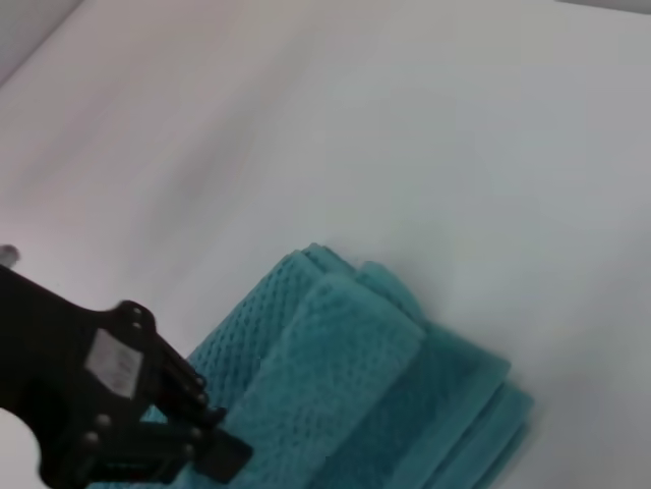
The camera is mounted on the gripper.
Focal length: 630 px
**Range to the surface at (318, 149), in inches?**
15.0 inches

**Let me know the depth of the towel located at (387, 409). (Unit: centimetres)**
28.8 centimetres

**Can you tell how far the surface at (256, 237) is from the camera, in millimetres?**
372 millimetres

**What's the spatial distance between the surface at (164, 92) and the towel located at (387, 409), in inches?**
10.4 inches

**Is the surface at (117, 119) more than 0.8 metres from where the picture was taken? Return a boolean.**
False

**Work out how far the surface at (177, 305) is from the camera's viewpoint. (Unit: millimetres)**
371 millimetres

